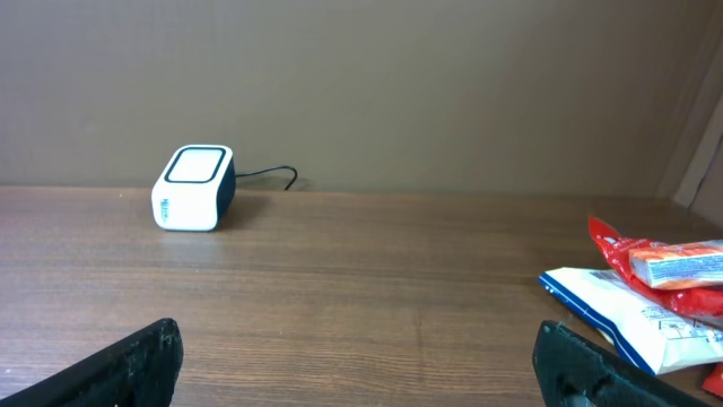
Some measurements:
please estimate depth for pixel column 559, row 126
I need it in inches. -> 23.6
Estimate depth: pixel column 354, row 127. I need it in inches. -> 23.7
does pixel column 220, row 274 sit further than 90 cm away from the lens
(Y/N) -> N.
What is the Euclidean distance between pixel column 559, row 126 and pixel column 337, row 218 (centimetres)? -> 39.5
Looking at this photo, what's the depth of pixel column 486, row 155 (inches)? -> 24.5
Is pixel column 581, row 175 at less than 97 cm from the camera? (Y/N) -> Y.
